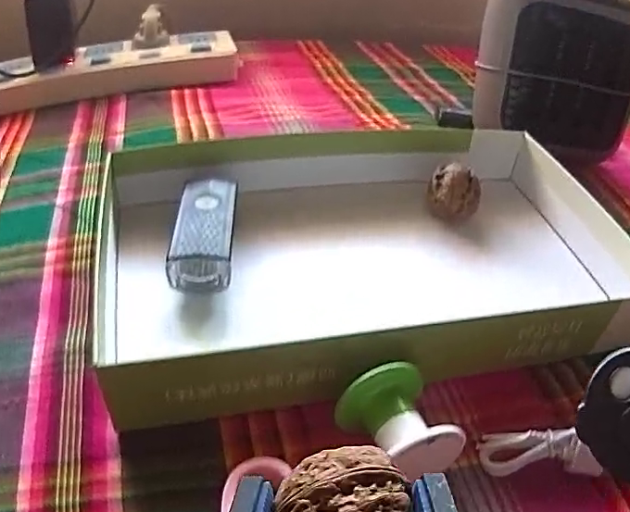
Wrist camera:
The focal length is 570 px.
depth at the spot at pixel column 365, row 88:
463 mm.
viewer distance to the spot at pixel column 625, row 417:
138 mm.
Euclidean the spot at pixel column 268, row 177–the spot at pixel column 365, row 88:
198 mm.
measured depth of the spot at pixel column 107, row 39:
572 mm.
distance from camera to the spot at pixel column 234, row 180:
301 mm.
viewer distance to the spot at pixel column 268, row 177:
304 mm.
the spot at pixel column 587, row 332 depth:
217 mm.
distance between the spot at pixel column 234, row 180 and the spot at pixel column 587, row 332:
190 mm.
